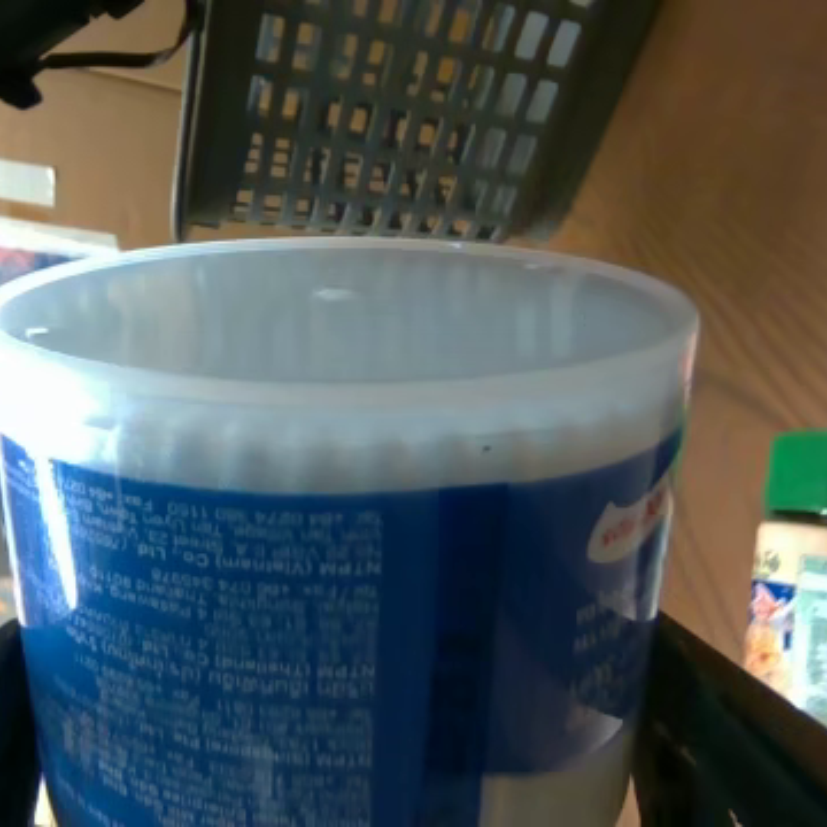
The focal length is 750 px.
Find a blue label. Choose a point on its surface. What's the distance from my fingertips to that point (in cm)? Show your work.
Where the fingertips would meet: pixel (319, 684), depth ≈ 9.5 cm
Blue label: pixel (315, 655), depth ≈ 6.3 cm
Forward = object depth - fingertip depth = 6.3 - 9.5 = -3.2 cm
Right of the fingertips ≈ 0.0 cm
Down from the fingertips ≈ -1.4 cm
Straight-line distance = √(forward² + right² + down²) = √((-3.2)² + 0.0² + (-1.4)²) = 3.5 cm
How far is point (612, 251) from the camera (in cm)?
46.5
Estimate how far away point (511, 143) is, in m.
0.509
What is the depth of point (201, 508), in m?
0.060
